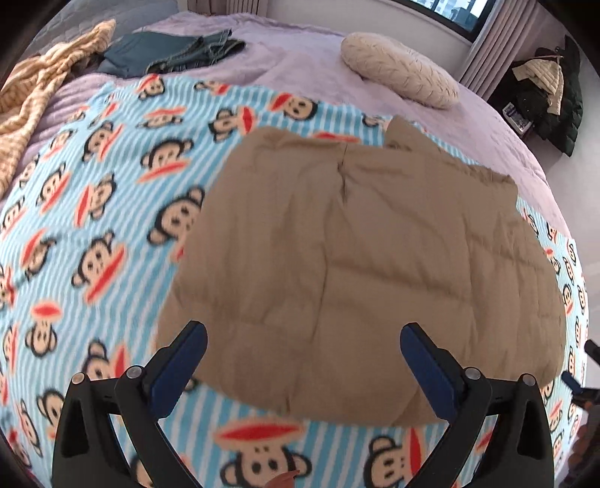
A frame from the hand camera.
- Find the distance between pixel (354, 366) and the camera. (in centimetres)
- about 15.9 cm
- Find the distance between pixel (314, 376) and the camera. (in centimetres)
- about 15.4 cm
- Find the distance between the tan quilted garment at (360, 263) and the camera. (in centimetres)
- about 18.3 cm
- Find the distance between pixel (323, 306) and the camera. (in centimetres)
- about 16.8 cm
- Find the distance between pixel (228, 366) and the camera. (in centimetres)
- about 15.4 cm
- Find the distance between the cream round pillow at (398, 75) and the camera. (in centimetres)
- about 39.4 cm
